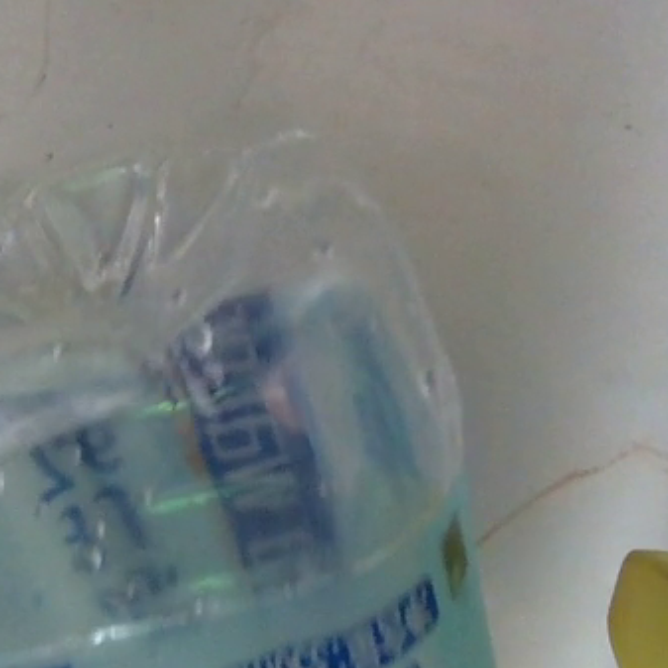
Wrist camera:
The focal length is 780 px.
Operator question: how far should I jog the arm left/right and up/down to center on the blue-labelled bottle at pixel (x=145, y=506)?
[A] 0.8 cm to the left; 2.3 cm up
[B] 0.8 cm to the left; 2.3 cm down

[A] 0.8 cm to the left; 2.3 cm up

